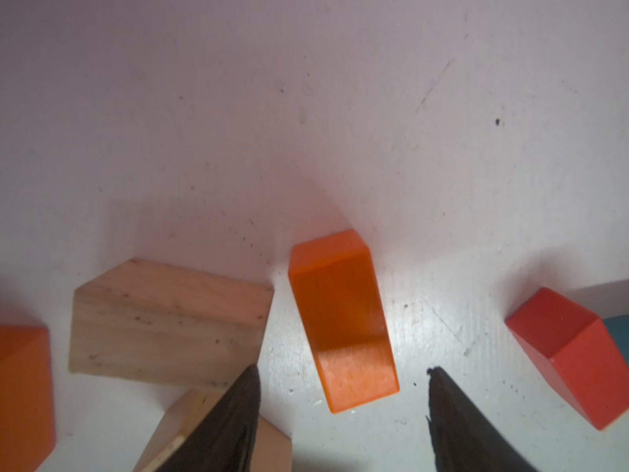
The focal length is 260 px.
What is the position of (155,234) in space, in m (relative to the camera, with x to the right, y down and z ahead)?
(-0.065, -0.001, 0.116)

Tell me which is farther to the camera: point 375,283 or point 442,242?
point 442,242

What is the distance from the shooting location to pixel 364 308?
9.6cm

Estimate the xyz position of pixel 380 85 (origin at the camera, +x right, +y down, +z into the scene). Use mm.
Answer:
(27, -57, 103)

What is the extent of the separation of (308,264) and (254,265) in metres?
0.036

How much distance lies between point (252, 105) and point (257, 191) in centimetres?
3.1

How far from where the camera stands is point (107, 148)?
0.351ft

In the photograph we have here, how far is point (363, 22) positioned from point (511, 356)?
0.171 meters

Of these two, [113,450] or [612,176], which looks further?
[113,450]

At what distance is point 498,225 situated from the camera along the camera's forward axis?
11.7cm

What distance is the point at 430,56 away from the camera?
0.100 metres

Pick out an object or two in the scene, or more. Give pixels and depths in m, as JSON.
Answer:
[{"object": "orange brick", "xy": [343, 323], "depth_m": 0.098}]

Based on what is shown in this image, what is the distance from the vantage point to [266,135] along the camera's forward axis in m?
0.107

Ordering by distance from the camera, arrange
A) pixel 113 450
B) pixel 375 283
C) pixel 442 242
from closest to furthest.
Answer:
1. pixel 375 283
2. pixel 442 242
3. pixel 113 450

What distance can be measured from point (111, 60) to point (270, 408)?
0.154m

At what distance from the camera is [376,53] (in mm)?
100

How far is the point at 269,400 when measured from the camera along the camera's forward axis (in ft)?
0.453

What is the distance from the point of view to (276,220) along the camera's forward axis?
11.6cm
